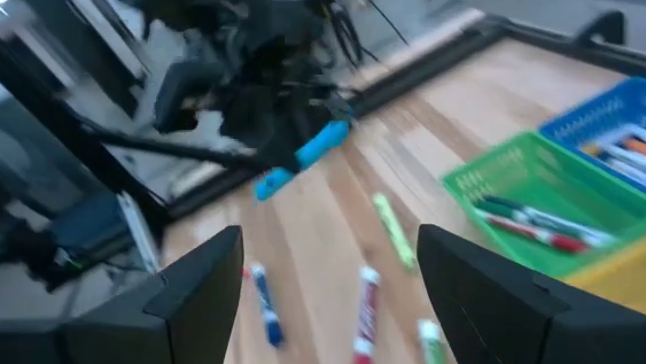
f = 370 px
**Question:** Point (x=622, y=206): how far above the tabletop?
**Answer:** about 0.042 metres

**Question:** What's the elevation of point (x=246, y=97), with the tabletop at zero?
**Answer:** about 0.247 metres

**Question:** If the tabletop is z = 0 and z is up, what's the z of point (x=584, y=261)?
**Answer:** about 0.062 metres

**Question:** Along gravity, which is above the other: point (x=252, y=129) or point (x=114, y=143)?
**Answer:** point (x=252, y=129)

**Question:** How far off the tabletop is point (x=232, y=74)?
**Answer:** about 0.265 metres

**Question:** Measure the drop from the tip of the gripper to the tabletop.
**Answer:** about 0.284 metres

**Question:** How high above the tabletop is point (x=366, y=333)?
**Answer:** about 0.017 metres

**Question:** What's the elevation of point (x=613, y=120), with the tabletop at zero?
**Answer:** about 0.030 metres

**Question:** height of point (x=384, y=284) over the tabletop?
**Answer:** about 0.000 metres

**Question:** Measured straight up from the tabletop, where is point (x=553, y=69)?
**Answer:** about 0.000 metres

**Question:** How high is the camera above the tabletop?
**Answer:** about 0.364 metres

